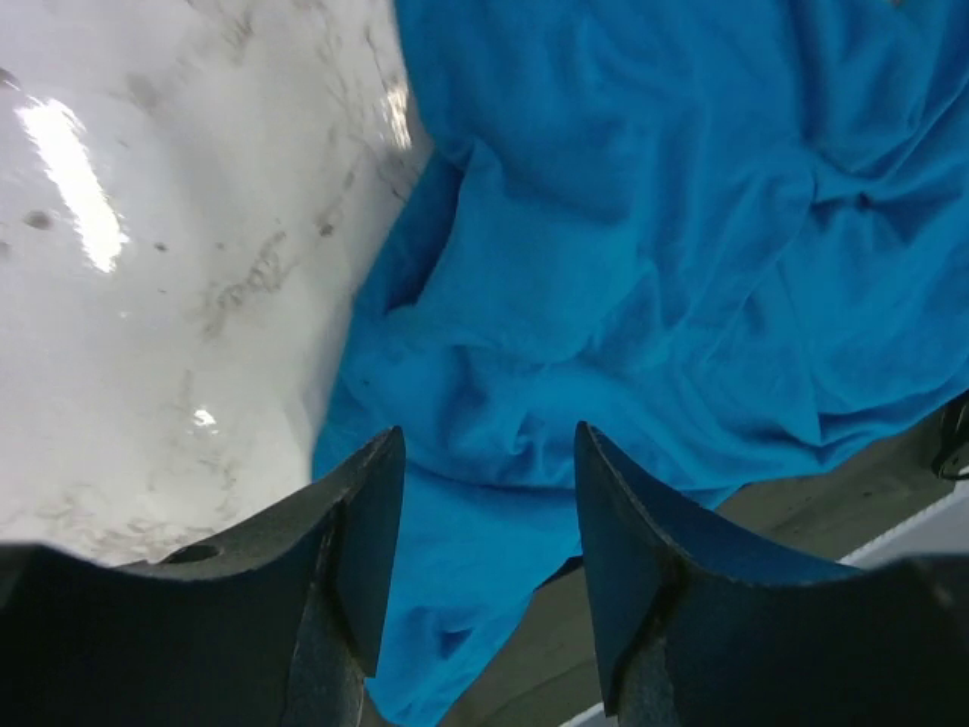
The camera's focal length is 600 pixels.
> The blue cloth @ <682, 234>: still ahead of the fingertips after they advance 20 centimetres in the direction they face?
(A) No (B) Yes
A
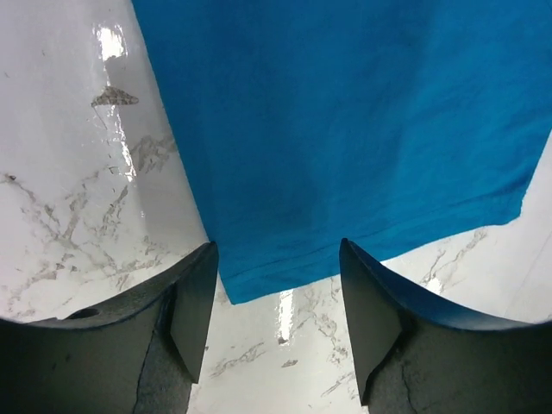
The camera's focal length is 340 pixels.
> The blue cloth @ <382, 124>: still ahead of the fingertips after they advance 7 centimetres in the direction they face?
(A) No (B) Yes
A
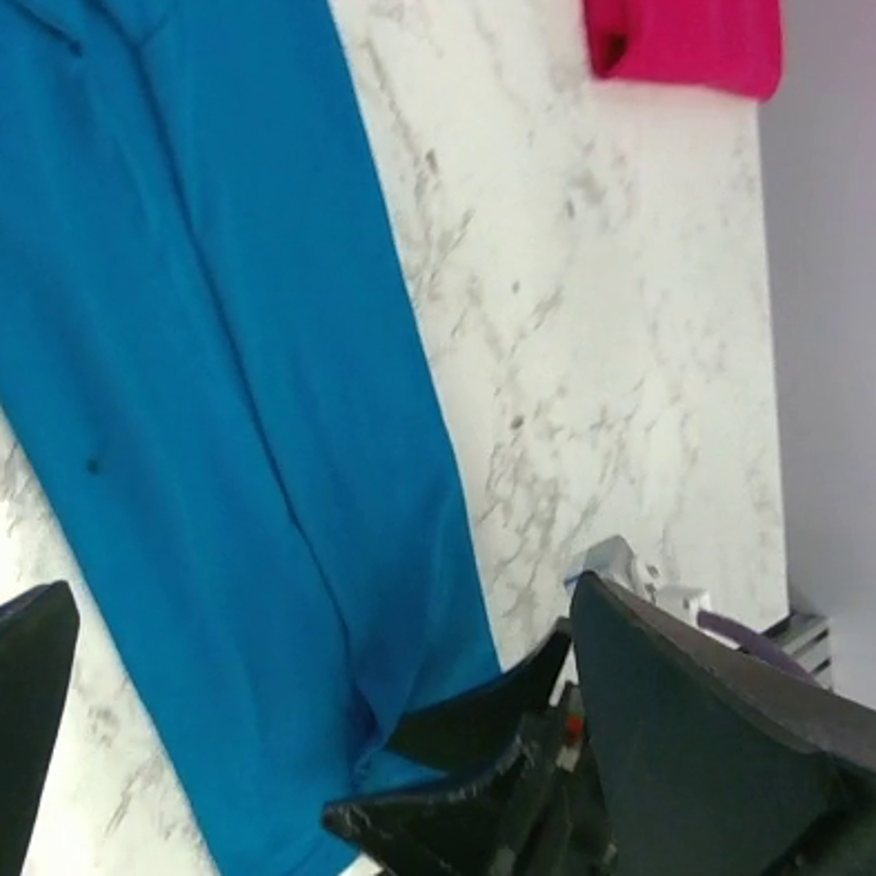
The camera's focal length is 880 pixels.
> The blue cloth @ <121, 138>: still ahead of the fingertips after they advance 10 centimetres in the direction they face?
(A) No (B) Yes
B
